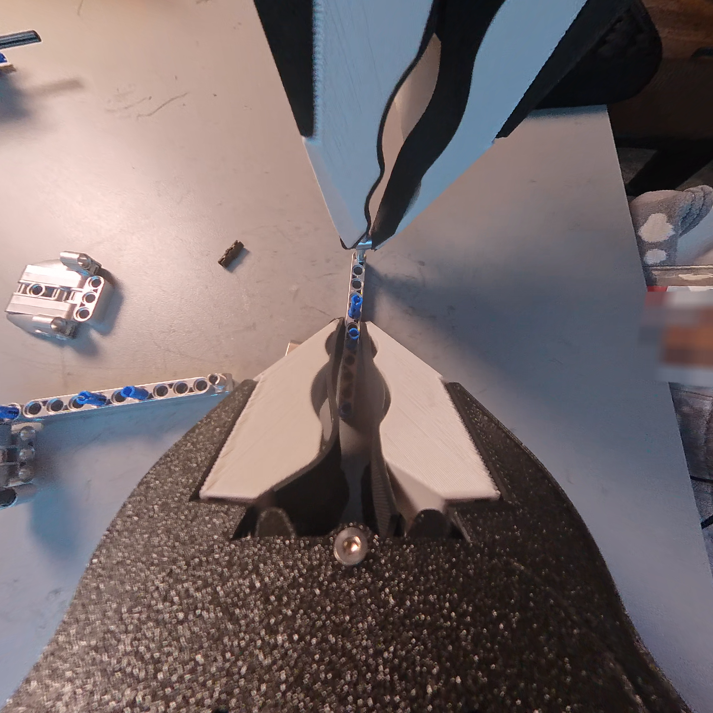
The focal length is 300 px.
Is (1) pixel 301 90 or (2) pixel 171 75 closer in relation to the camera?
(1) pixel 301 90

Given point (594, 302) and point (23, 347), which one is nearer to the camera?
point (23, 347)

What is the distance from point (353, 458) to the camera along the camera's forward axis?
0.14 meters

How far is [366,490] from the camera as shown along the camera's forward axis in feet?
0.45

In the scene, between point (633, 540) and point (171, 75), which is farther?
point (171, 75)

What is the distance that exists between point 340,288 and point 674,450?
188mm

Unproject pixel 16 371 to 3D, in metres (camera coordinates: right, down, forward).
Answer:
(-0.156, 0.007, 0.138)

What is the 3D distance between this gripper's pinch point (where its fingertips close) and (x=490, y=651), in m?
0.13

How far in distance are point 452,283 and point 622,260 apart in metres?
0.11

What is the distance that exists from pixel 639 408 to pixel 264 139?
258 mm

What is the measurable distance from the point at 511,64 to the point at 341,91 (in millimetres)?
45

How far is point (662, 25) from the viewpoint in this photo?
133.3 centimetres

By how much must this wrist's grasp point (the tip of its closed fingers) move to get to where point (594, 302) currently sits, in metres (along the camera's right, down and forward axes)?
(0.134, -0.016, 0.016)

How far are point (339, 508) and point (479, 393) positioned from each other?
3.42 inches

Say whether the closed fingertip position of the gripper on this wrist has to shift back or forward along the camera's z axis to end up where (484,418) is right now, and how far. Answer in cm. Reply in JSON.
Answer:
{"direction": "back", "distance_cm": 6.9}

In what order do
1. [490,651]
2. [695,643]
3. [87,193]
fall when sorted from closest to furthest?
[490,651], [695,643], [87,193]

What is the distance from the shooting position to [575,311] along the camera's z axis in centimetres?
16.7

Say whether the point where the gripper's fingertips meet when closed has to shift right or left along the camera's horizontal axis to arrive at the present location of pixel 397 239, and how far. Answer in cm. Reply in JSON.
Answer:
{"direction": "right", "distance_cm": 2.3}

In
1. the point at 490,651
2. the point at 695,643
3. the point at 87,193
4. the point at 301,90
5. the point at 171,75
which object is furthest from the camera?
the point at 171,75

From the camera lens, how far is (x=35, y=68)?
180 millimetres

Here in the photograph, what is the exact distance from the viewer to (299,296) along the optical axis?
6.20 inches

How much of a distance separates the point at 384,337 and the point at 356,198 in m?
0.05

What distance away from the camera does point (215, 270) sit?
0.16 metres

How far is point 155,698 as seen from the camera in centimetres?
3.7

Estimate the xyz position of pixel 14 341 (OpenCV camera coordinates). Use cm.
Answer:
(-16.1, -0.7, 14.1)

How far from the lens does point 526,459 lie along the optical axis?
72mm

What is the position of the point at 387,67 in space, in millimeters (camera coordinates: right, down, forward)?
(7, -68, 70)
